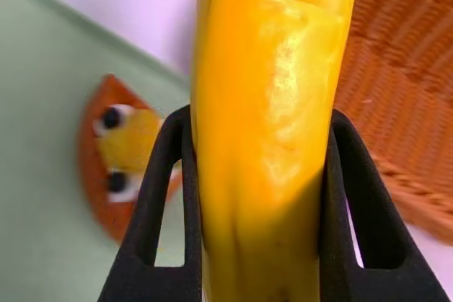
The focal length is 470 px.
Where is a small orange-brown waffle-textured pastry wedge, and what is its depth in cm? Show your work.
Location: (118, 128)
Edge pixels: (92, 211), (131, 91)
Size in pixels = sqrt((131 - 92)^2 + (211 - 91)^2) = 126 px
Physical size: about 7.9 cm
Depth = focal length * physical size / size in pixels = 470 * 7.9 / 126 = 29.5 cm
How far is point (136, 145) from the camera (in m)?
0.269
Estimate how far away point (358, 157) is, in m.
0.104
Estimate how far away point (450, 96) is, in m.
0.421
